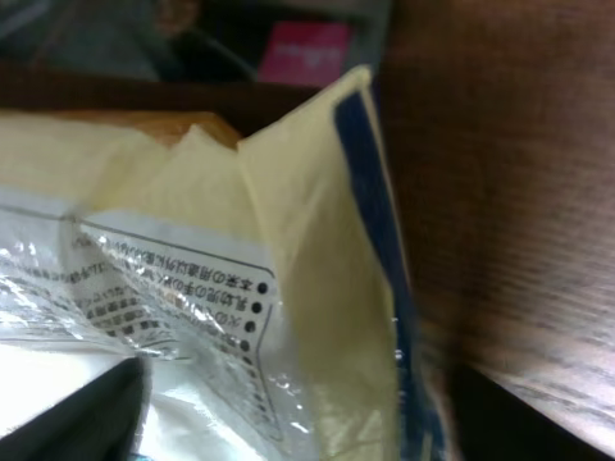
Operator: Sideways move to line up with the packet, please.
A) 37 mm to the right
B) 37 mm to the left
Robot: B
